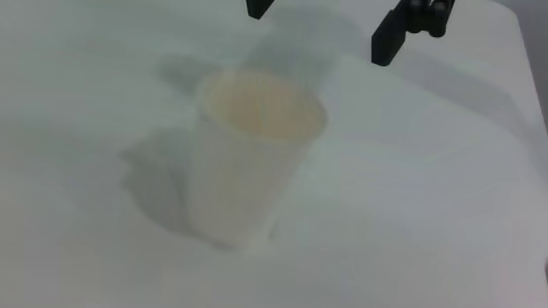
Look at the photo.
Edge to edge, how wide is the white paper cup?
around 5.6cm
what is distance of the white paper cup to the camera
around 46.0cm
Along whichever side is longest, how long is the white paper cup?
around 10.0cm
